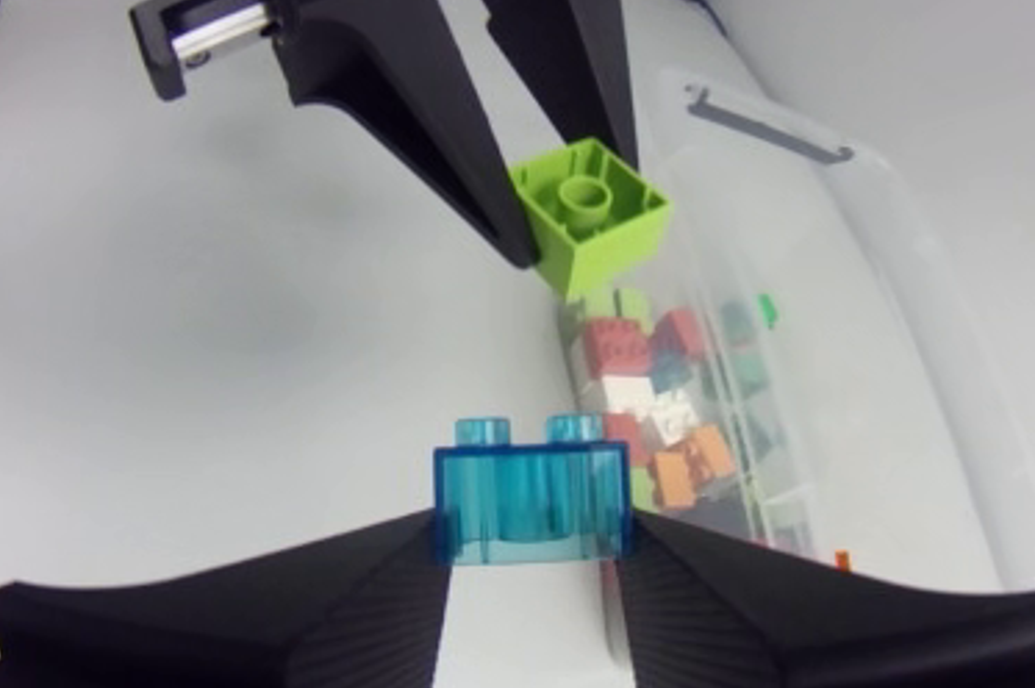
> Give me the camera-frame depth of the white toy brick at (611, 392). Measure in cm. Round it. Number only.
33
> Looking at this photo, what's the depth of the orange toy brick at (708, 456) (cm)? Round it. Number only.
24
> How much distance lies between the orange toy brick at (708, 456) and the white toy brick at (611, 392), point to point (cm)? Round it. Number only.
9
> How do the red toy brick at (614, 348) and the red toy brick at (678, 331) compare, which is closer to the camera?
red toy brick at (678, 331)
